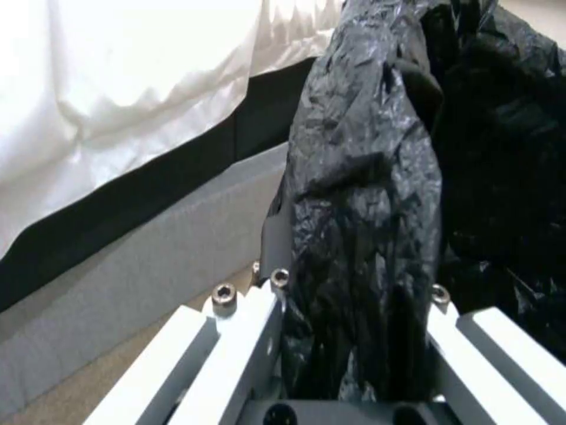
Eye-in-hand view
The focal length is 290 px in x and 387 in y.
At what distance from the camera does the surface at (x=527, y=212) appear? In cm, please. 18.0
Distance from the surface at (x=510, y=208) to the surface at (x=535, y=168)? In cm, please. 2.3
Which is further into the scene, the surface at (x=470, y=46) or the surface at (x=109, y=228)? surface at (x=109, y=228)
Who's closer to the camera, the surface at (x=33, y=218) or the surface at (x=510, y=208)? surface at (x=510, y=208)
